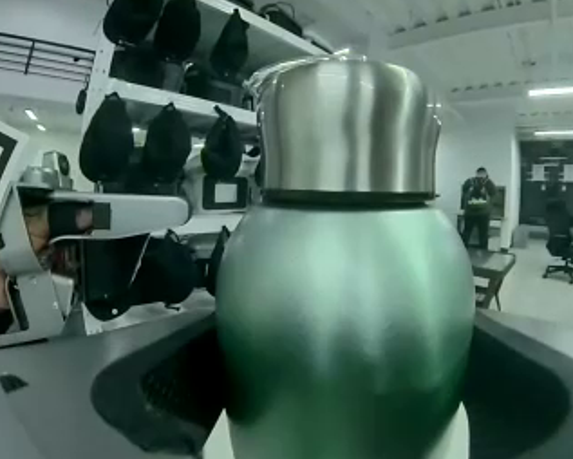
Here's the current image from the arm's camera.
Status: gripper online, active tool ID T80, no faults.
### Check which of the surface at (x=281, y=367) and the surface at (x=132, y=210) is farther from the camera.
surface at (x=132, y=210)

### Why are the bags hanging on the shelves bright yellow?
The bags hanging on the shelves are black, not bright yellow.

### Tell me how far into the scene the cup @ (x=342, y=331) sits, measured from the camera. Answer in centimeters.
5.6

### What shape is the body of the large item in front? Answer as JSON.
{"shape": "rounded"}

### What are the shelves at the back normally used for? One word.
Storage

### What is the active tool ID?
The active tool ID is T80.

